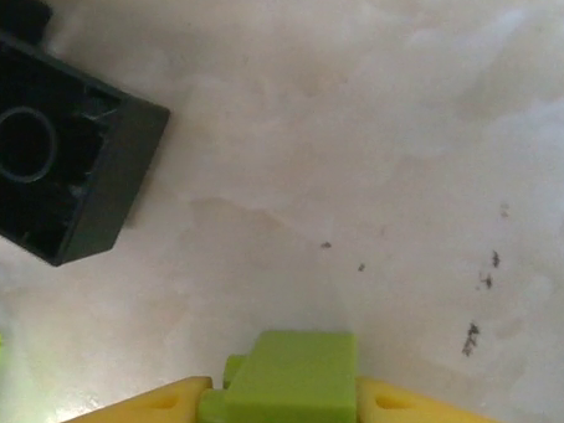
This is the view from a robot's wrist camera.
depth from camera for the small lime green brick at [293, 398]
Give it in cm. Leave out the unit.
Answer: 7.0
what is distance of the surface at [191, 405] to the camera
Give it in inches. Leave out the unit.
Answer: 3.1
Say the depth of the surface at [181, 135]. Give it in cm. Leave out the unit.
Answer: 10.0
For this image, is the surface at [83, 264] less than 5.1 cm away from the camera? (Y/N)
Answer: N.
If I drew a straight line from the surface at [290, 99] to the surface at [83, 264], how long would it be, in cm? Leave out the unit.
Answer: 5.7
